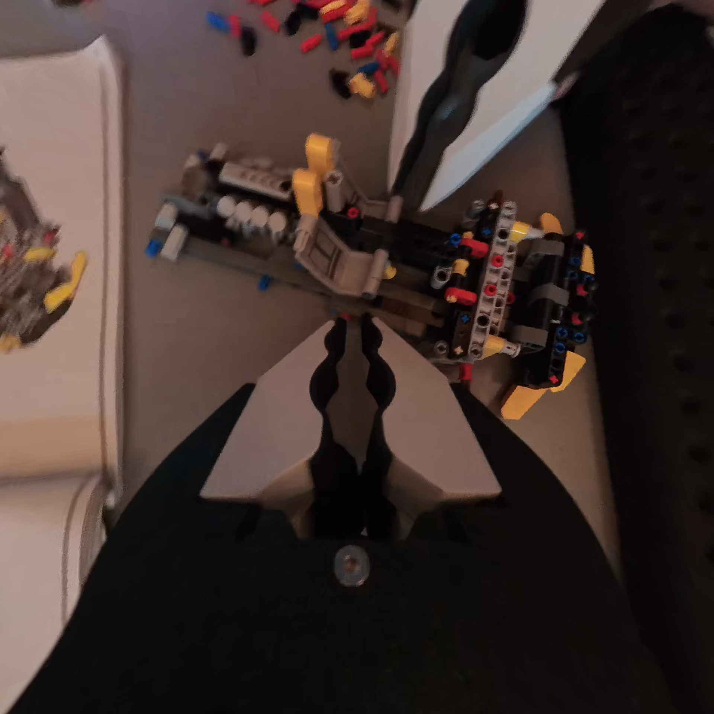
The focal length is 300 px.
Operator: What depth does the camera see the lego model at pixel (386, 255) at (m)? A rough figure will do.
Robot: 0.14 meters
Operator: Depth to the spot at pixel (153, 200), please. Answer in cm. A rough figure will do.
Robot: 17 centimeters
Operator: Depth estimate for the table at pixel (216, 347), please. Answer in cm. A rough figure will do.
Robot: 16 centimeters
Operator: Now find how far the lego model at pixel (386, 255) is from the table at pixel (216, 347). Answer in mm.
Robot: 101 millimeters
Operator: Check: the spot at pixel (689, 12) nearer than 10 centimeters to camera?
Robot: no
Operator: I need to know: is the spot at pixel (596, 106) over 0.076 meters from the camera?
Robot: yes
